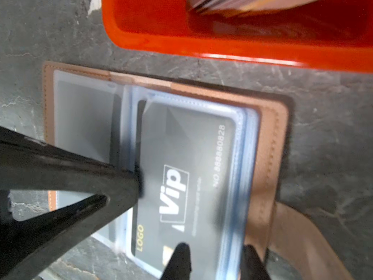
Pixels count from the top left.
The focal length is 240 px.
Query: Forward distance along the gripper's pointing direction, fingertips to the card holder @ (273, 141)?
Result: About 0.023 metres.
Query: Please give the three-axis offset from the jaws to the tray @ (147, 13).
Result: Looks like 0.025 metres to the left, 0.079 metres up and 0.038 metres forward.
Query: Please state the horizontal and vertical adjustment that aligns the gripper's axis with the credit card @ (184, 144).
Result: Correction is 0.014 metres to the left and 0.025 metres up.
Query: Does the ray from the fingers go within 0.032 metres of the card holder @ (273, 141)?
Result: no
